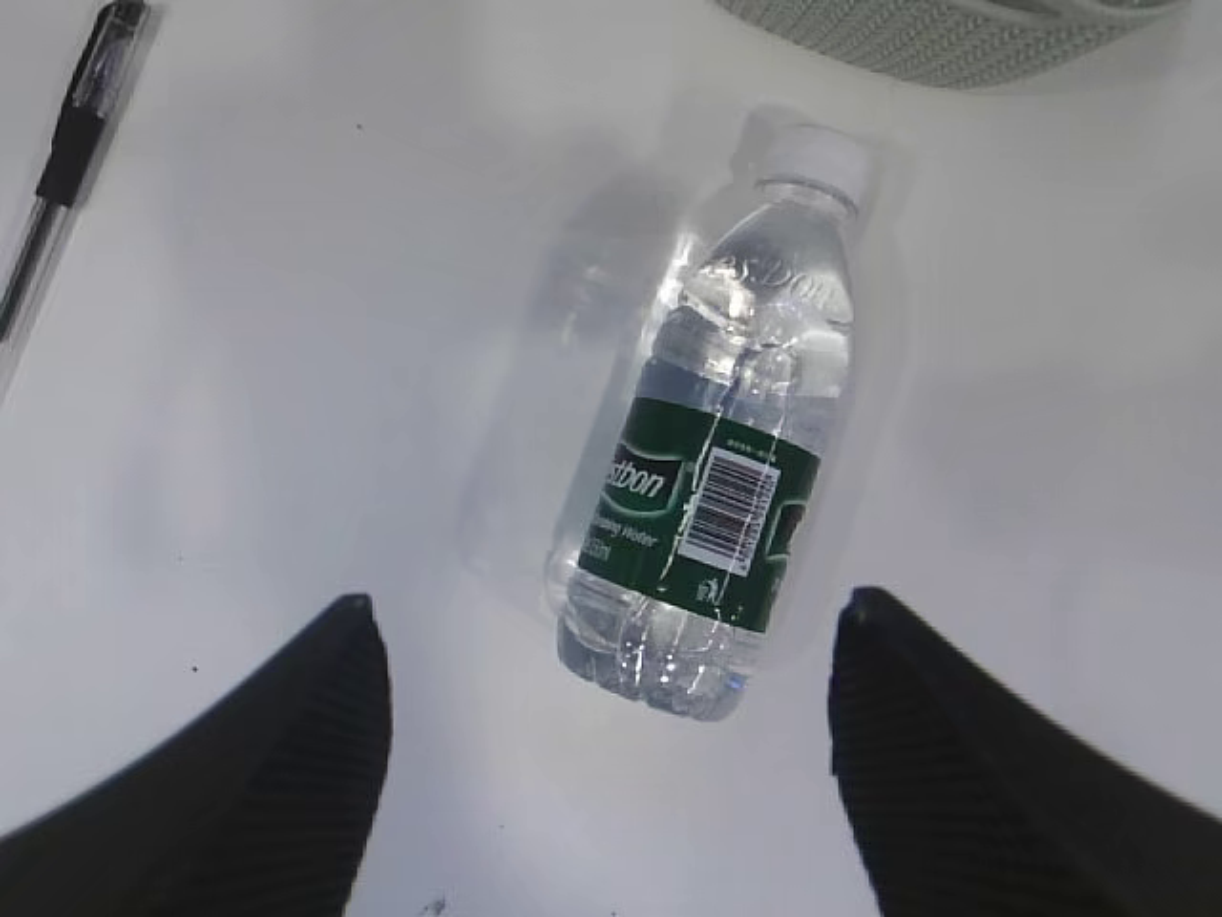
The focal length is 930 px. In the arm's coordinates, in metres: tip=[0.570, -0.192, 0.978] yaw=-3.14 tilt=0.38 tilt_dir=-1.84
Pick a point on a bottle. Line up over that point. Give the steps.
Bottle: pixel (737, 459)
Where the gripper would land: (532, 466)
Offset right in the picture ~ 0.053 m
Offset up in the picture ~ 0.008 m
Picture right, in the arm's axes = (cos(yaw), sin(yaw)) = (cos(-3.14), sin(-3.14)) = (-1.000, -0.002)
Picture up, in the arm's axes = (-sin(yaw), cos(yaw)) = (0.002, -1.000)
Move = offset right * picture right + offset up * picture up = 0.053 * (-1.000, -0.002) + 0.008 * (0.002, -1.000) = (-0.053, -0.008) m
New position = tip + move = (0.570, -0.192) + (-0.053, -0.008) = (0.517, -0.200) m
Distance to move = sqrt((-0.053)**2 + (-0.008)**2) = 0.054 m
Lined up before moving (within 0.02 m)? 0.054 >= 0.02, so no
